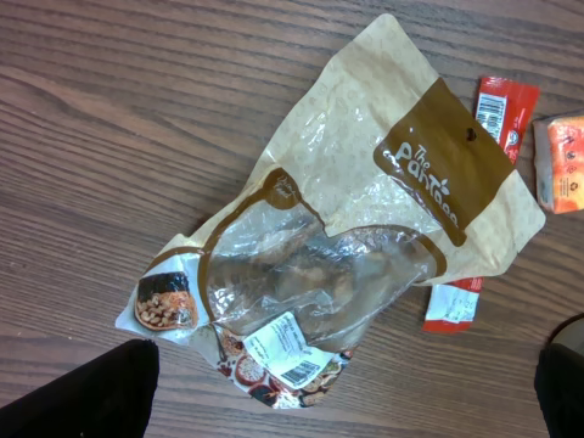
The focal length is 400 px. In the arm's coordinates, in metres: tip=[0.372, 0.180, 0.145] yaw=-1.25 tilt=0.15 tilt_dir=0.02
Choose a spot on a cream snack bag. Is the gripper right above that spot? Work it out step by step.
Cream snack bag: pixel (383, 205)
Going straight down, the gripper lands at: (340, 219)
Offset right in the picture: about 0.022 m
Offset up in the picture: about 0.010 m
Picture right, in the arm's axes = (cos(yaw), sin(yaw)) = (cos(-1.25), sin(-1.25)) = (0.315, -0.949)
Picture up, in the arm's axes = (-sin(yaw), cos(yaw)) = (0.949, 0.315)
Move = offset right * picture right + offset up * picture up = 0.022 * (0.315, -0.949) + 0.010 * (0.949, 0.315) = (0.016, -0.018) m
New position = tip + move = (0.372, 0.180) + (0.016, -0.018) = (0.388, 0.162) m
Distance to move = sqrt(0.016^2 + (-0.018)^2) = 0.024 m
Lined up (within 0.02 m)? 0.024 >= 0.02, so no
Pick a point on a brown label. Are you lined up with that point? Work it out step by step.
Brown label: pixel (438, 153)
Going straight down, the gripper lands at: (340, 219)
Offset right in the picture: about 0.051 m
Offset up in the picture: about 0.035 m
Picture right, in the arm's axes = (cos(yaw), sin(yaw)) = (cos(-1.25), sin(-1.25)) = (0.315, -0.949)
Picture up, in the arm's axes = (-sin(yaw), cos(yaw)) = (0.949, 0.315)
Move = offset right * picture right + offset up * picture up = 0.051 * (0.315, -0.949) + 0.035 * (0.949, 0.315) = (0.049, -0.037) m
New position = tip + move = (0.372, 0.180) + (0.049, -0.037) = (0.421, 0.143) m
Distance to move = sqrt(0.049^2 + (-0.037)^2) = 0.061 m
Lined up (within 0.02 m)? 0.061 >= 0.02, so no
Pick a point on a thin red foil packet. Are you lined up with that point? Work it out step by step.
Thin red foil packet: pixel (507, 97)
Going straight down, the gripper lands at: (340, 219)
Offset right in the picture: about 0.094 m
Offset up in the picture: about 0.063 m
Picture right, in the arm's axes = (cos(yaw), sin(yaw)) = (cos(-1.25), sin(-1.25)) = (0.315, -0.949)
Picture up, in the arm's axes = (-sin(yaw), cos(yaw)) = (0.949, 0.315)
Move = offset right * picture right + offset up * picture up = 0.094 * (0.315, -0.949) + 0.063 * (0.949, 0.315) = (0.089, -0.069) m
New position = tip + move = (0.372, 0.180) + (0.089, -0.069) = (0.461, 0.111) m
Distance to move = sqrt(0.089^2 + (-0.069)^2) = 0.113 m
Lined up (within 0.02 m)? 0.113 >= 0.02, so no
